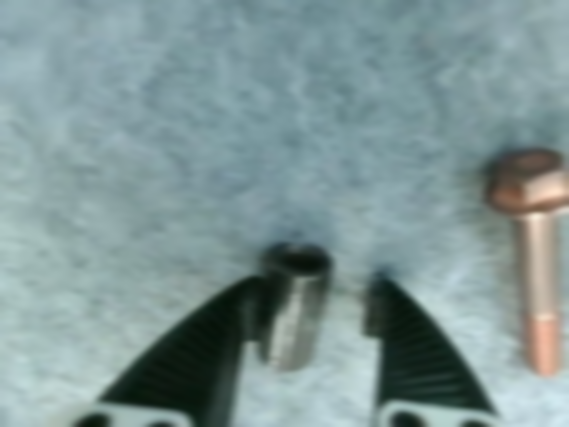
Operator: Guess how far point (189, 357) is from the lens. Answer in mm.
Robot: 93
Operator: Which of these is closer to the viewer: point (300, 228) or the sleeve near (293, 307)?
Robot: sleeve near (293, 307)
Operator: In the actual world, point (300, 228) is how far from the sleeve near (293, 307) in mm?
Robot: 32
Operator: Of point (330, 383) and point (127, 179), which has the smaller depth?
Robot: point (127, 179)
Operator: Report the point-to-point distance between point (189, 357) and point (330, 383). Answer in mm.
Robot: 101
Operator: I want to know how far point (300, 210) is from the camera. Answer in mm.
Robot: 143
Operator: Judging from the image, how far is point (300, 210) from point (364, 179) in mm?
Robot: 25
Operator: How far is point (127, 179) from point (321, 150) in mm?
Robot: 69
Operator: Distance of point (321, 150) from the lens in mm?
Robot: 134
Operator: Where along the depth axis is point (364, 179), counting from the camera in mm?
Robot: 138
